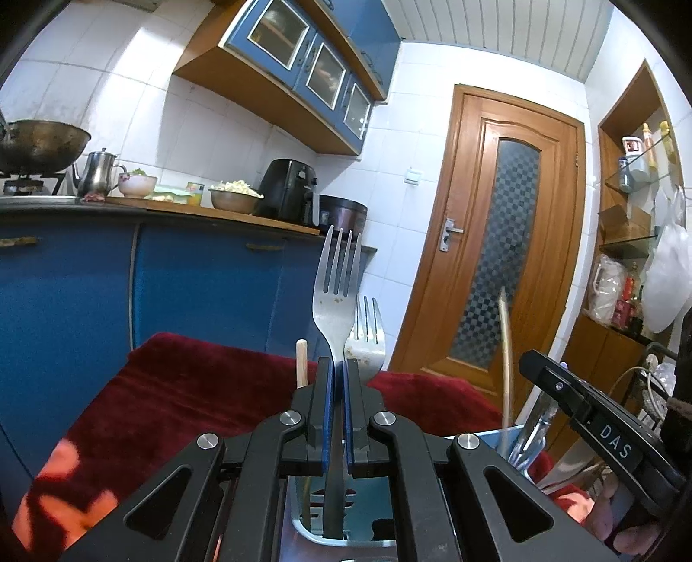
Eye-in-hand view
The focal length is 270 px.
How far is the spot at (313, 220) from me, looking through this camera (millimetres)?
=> about 1042 mm
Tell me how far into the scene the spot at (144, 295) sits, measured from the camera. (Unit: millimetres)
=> about 416 mm
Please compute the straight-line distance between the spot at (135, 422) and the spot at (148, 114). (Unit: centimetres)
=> about 98.0 cm
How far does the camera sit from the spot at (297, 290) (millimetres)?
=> about 933 mm
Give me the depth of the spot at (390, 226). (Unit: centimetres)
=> about 142.6 cm
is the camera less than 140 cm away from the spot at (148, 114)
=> yes
